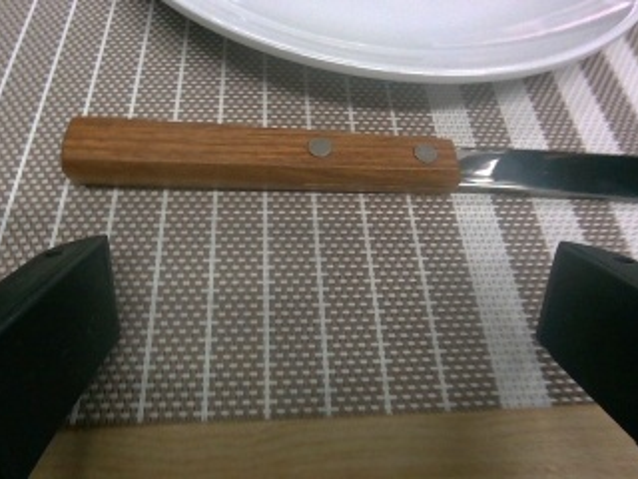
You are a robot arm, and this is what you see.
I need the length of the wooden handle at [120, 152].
3.8 inches
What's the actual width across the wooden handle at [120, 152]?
0.6 inches
